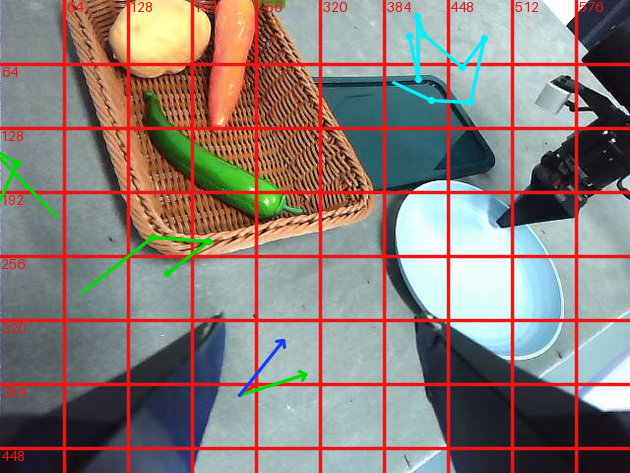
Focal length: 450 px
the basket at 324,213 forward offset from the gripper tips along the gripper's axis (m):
0.212
